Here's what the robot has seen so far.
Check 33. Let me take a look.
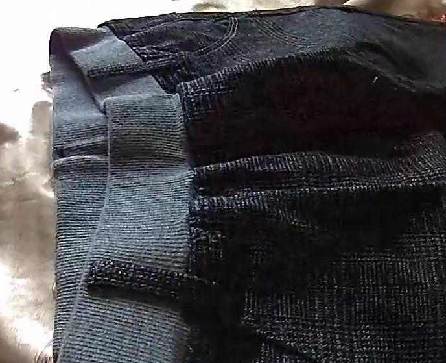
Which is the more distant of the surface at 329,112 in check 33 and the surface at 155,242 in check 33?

The surface at 329,112 in check 33.

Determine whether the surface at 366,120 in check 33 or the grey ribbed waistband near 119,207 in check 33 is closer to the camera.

The grey ribbed waistband near 119,207 in check 33.

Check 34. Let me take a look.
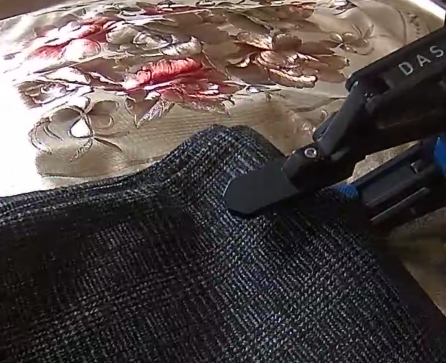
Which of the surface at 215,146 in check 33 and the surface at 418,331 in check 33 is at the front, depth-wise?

The surface at 418,331 in check 33.

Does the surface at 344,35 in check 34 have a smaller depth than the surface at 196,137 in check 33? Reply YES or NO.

NO.

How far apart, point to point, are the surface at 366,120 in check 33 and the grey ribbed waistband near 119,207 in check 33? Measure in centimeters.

Approx. 14.5 cm.

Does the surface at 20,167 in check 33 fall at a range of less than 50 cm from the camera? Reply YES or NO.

YES.

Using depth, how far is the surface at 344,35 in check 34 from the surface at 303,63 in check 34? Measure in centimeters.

Approx. 9.7 cm.

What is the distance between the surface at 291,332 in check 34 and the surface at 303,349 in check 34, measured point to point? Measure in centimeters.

Approx. 0.8 cm.

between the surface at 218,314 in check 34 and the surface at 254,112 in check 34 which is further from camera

The surface at 254,112 in check 34.

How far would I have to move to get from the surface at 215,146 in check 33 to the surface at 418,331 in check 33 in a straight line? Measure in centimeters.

Approx. 12.3 cm.

